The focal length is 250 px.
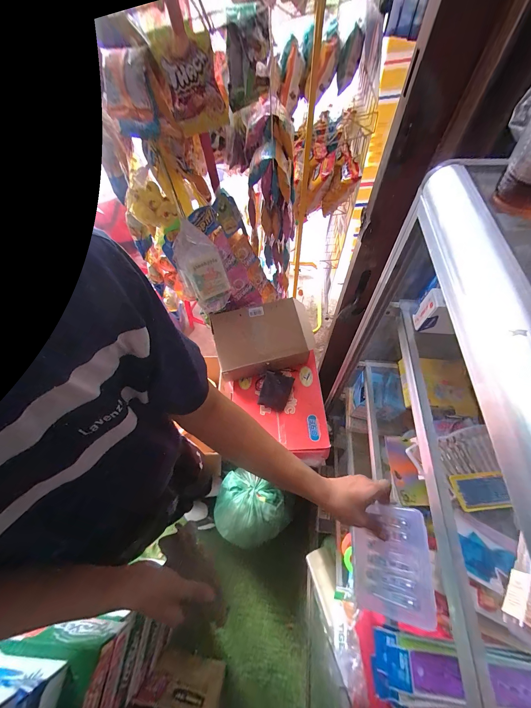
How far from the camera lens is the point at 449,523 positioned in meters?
0.313

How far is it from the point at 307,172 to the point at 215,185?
1.263ft

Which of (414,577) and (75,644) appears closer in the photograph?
(414,577)

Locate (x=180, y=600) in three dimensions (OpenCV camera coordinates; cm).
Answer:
(-11.5, 33.3, 34.4)

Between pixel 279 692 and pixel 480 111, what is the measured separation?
169.9 cm

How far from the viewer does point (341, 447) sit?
0.948 meters

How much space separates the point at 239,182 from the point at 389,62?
1.067 m

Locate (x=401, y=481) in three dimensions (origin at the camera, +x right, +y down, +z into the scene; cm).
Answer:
(26.3, 24.7, 49.4)

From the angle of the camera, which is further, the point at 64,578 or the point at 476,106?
the point at 476,106

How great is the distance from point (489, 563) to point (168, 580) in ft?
1.587

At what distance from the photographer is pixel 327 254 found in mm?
1387

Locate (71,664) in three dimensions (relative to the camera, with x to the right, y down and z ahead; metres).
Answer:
(-0.367, 0.588, 0.482)

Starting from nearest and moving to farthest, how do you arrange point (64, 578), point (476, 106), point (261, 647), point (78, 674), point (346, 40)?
point (64, 578) → point (476, 106) → point (78, 674) → point (346, 40) → point (261, 647)

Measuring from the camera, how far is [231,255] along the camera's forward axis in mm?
756

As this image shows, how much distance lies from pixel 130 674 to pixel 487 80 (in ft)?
4.754

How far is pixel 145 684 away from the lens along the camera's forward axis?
0.790m

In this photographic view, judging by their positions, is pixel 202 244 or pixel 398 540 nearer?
pixel 398 540

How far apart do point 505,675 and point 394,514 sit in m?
0.218

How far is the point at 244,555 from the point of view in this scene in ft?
3.826

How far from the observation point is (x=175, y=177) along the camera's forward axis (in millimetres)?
592

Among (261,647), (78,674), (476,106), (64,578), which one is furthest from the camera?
(261,647)

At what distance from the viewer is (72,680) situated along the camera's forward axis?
473mm

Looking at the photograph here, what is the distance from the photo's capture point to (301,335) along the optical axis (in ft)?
2.727
